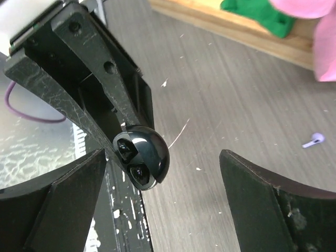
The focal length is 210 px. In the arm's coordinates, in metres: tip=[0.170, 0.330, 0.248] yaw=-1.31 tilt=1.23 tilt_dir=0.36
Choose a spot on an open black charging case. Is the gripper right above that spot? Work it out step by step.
Open black charging case: at (147, 149)
Going straight down, the gripper lands at: (162, 153)
Error right in the image ≈ -0.005 m
Error up in the image ≈ -0.001 m
Image right, in the arm's axes = (cos(yaw), sin(yaw)) = (cos(-1.31), sin(-1.31)) = (0.258, -0.966)
Image up, in the arm's axes = (-sin(yaw), cos(yaw)) = (0.966, 0.258)
Move = error right × image right + error up × image up = -0.005 × (0.258, -0.966) + (-0.001) × (0.966, 0.258) = (-0.002, 0.005) m
Goal = tip + move = (0.170, 0.330) + (-0.002, 0.005) = (0.168, 0.335) m
Distance to move = √((-0.002)² + 0.005²) = 0.005 m
Lined up (within 0.02 m)? 0.005 < 0.02, so yes
